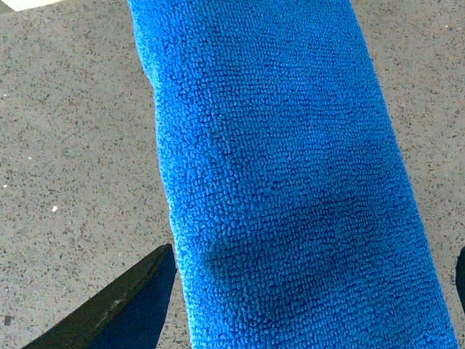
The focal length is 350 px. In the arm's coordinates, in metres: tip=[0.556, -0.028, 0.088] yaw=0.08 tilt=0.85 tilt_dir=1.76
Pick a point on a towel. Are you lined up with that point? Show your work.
Towel: at (313, 294)
Spot straight below the gripper: (311, 264)
Error right in the picture ≈ 0.001 m
Error up in the picture ≈ -0.009 m
Picture right, in the arm's axes = (cos(yaw), sin(yaw)) = (cos(0.08), sin(0.08)) = (0.997, 0.080)
Picture up, in the arm's axes = (-sin(yaw), cos(yaw)) = (-0.080, 0.997)
Move = error right * picture right + error up * picture up = 0.001 * (0.997, 0.080) + (-0.009) * (-0.080, 0.997) = (0.002, -0.009) m
New position = tip + move = (0.556, -0.028) + (0.002, -0.009) = (0.558, -0.037) m
Distance to move = sqrt(0.002^2 + (-0.009)^2) = 0.009 m
Lined up (within 0.02 m)? 0.009 < 0.02, so yes
